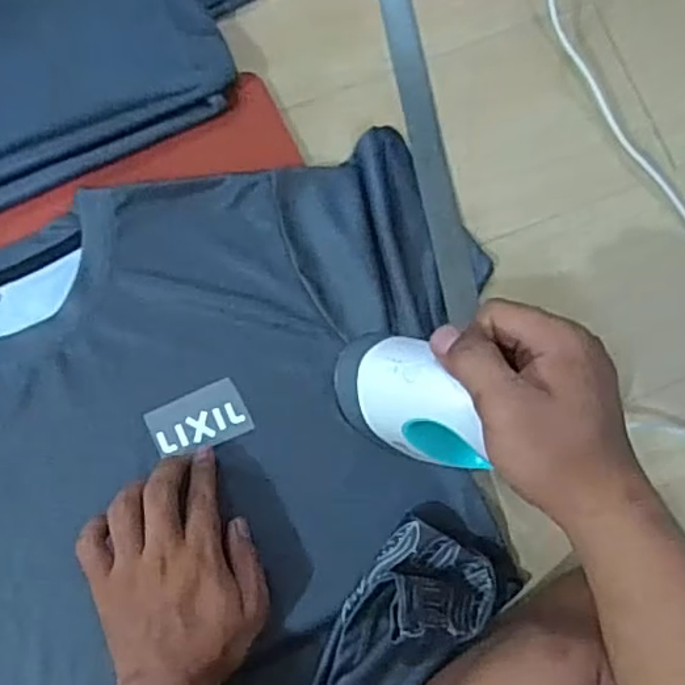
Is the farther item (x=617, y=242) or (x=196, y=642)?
(x=617, y=242)

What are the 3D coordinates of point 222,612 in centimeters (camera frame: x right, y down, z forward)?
(-7.3, 16.4, 43.2)

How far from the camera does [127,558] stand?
0.436 m

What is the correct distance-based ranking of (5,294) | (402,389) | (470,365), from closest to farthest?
(470,365)
(402,389)
(5,294)

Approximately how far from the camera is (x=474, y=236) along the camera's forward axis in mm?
579

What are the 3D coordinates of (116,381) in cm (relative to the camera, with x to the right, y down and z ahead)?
(-15.8, 2.8, 50.7)

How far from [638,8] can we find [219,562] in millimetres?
547

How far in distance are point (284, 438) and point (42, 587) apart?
7.49 inches

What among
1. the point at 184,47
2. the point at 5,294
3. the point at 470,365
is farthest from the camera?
the point at 184,47

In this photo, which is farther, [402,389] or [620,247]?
[620,247]

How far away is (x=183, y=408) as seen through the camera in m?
0.509

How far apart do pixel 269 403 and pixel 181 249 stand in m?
0.125

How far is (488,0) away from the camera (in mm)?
640

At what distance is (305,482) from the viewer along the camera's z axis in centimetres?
51.3

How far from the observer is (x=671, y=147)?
62.2cm

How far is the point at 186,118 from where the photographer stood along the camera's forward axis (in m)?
0.553

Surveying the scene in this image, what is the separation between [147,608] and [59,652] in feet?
0.290

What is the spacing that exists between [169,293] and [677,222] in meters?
0.386

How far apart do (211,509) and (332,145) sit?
0.959 feet

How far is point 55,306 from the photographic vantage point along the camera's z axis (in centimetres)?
51.0

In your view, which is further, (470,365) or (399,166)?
(399,166)

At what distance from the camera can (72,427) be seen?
49.4 centimetres

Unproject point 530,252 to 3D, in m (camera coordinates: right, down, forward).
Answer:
(0.139, -0.064, 0.577)
